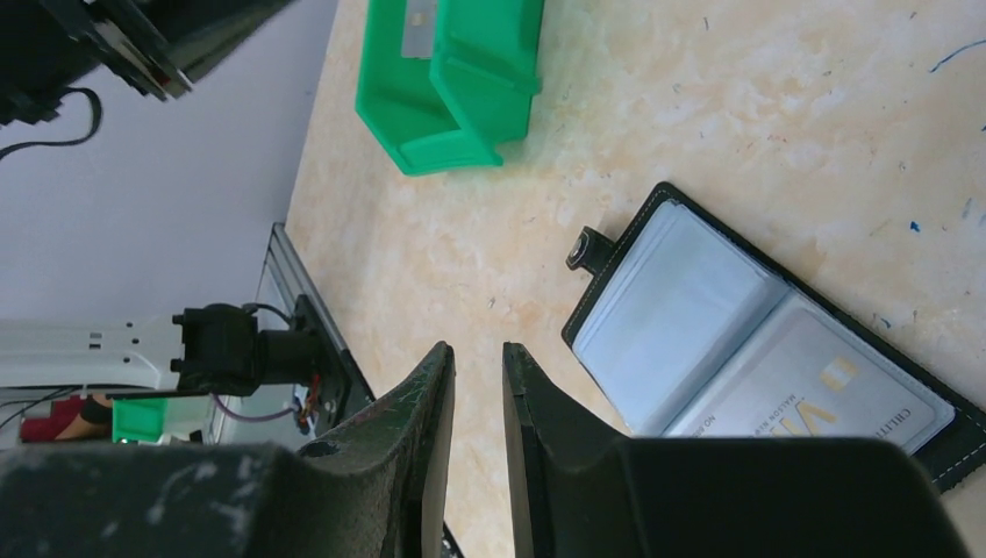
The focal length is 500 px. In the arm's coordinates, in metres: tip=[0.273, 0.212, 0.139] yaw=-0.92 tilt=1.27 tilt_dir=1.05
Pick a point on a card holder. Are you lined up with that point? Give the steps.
Card holder: pixel (950, 453)
Where the gripper would land if lowered straight down: (686, 363)
Error right in the picture ≈ 0.083 m
Error up in the picture ≈ -0.031 m
Picture right, in the arm's axes = (cos(yaw), sin(yaw)) = (cos(-0.92), sin(-0.92)) = (0.606, -0.796)
Picture up, in the arm's axes = (-sin(yaw), cos(yaw)) = (0.796, 0.606)
Move = error right × picture right + error up × picture up = 0.083 × (0.606, -0.796) + (-0.031) × (0.796, 0.606) = (0.026, -0.085) m
Target = tip + move = (0.273, 0.212) + (0.026, -0.085) = (0.299, 0.127) m
Distance to move = √(0.026² + (-0.085)²) = 0.089 m
Lined up (within 0.02 m)? 0.089 ≥ 0.02, so no
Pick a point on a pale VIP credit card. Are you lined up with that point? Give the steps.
Pale VIP credit card: pixel (806, 383)
Where the gripper would land if lowered straight down: (686, 363)
Error right in the picture ≈ 0.046 m
Error up in the picture ≈ -0.009 m
Picture right, in the arm's axes = (cos(yaw), sin(yaw)) = (cos(-0.92), sin(-0.92)) = (0.606, -0.796)
Picture up, in the arm's axes = (-sin(yaw), cos(yaw)) = (0.796, 0.606)
Move = error right × picture right + error up × picture up = 0.046 × (0.606, -0.796) + (-0.009) × (0.796, 0.606) = (0.021, -0.042) m
Target = tip + move = (0.273, 0.212) + (0.021, -0.042) = (0.294, 0.170) m
Distance to move = √(0.021² + (-0.042)²) = 0.047 m
Lined up (within 0.02 m)? 0.047 ≥ 0.02, so no
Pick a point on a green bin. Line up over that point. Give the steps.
Green bin: pixel (480, 78)
Where the gripper would land if lowered straight down: (686, 363)
Error right in the picture ≈ -0.098 m
Error up in the picture ≈ 0.174 m
Picture right, in the arm's axes = (cos(yaw), sin(yaw)) = (cos(-0.92), sin(-0.92)) = (0.606, -0.796)
Picture up, in the arm's axes = (-sin(yaw), cos(yaw)) = (0.796, 0.606)
Move = error right × picture right + error up × picture up = -0.098 × (0.606, -0.796) + 0.174 × (0.796, 0.606) = (0.079, 0.183) m
Target = tip + move = (0.273, 0.212) + (0.079, 0.183) = (0.352, 0.395) m
Distance to move = √(0.079² + 0.183²) = 0.199 m
Lined up already (within 0.02 m)? 0.199 ≥ 0.02, so no
